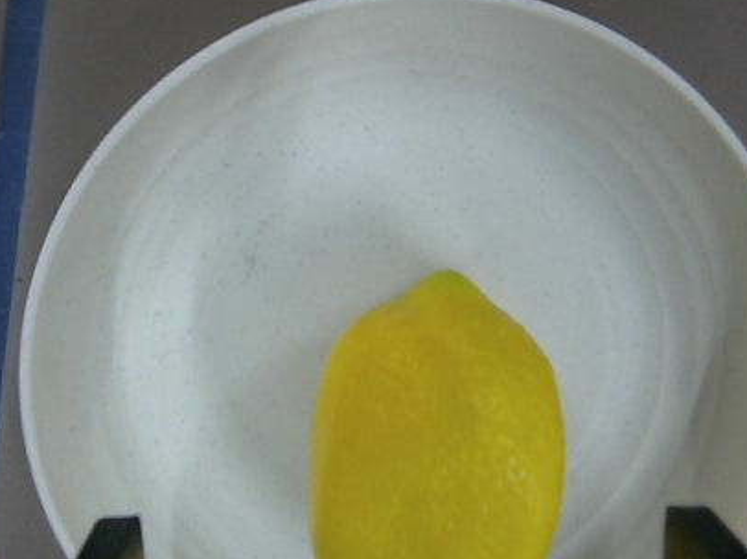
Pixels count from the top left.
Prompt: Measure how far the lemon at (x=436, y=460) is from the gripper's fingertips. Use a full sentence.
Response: From the fingertips, the distance to the lemon at (x=436, y=460) comes to 0.025 m.

